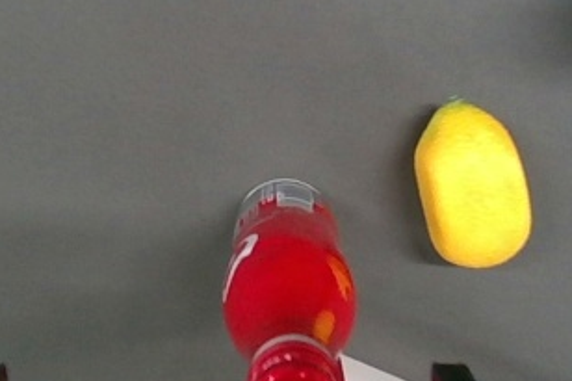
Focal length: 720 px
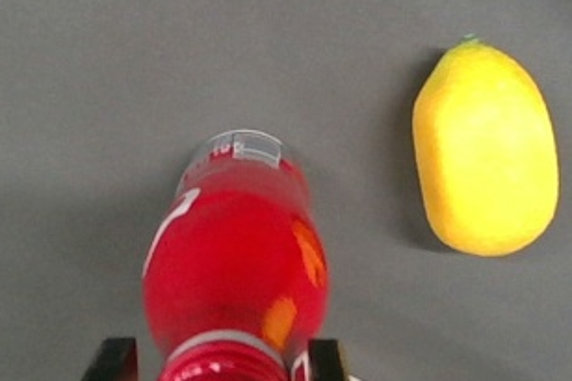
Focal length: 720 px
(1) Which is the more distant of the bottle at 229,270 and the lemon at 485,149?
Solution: lemon
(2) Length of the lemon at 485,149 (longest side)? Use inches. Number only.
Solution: 3.4
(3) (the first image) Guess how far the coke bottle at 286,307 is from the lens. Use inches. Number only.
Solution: 9.8
